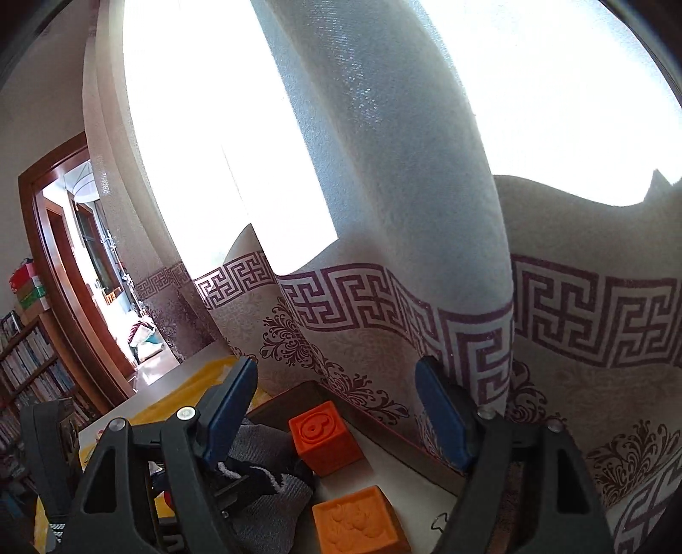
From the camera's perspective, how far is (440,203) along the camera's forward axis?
7.1cm

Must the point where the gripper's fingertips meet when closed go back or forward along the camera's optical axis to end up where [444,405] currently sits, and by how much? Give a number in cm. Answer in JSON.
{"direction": "back", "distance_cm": 5.0}

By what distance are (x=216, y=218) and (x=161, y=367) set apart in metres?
2.730

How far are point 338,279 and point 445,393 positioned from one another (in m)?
0.106

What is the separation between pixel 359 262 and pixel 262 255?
0.684 feet

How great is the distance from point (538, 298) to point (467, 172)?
0.081 m

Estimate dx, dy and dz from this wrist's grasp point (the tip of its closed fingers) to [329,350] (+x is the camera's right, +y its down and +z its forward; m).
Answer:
(-0.007, 0.012, 0.080)

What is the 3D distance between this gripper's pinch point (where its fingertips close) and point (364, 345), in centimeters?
6.5

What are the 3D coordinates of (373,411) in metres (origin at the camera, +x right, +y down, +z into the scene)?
(0.036, 0.115, 0.228)

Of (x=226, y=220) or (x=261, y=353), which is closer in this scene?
(x=226, y=220)

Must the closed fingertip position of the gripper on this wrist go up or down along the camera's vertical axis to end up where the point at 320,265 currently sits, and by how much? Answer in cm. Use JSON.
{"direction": "up", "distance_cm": 5.3}

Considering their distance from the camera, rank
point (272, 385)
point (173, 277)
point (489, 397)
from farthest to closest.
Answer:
point (173, 277)
point (272, 385)
point (489, 397)

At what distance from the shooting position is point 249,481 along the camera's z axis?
13.0 centimetres

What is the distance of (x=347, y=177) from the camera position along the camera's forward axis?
12.7 centimetres

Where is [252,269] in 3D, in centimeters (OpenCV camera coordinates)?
(-11.5, -2.9, 34.5)

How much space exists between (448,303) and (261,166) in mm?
159

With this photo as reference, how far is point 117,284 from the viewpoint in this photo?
3.209m

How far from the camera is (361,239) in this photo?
14.6 centimetres

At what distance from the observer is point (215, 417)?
73 millimetres

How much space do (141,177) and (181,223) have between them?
0.274 meters

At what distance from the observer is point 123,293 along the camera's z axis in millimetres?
3269

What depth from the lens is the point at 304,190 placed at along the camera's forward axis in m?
0.154

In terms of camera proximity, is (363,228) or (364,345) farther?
(364,345)

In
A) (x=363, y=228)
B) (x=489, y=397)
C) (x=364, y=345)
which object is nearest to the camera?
(x=489, y=397)

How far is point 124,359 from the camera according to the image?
2077 millimetres

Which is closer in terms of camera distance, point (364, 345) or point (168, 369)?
point (364, 345)

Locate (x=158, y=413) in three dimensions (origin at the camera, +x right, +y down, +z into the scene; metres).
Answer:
(-0.373, 0.258, 0.413)
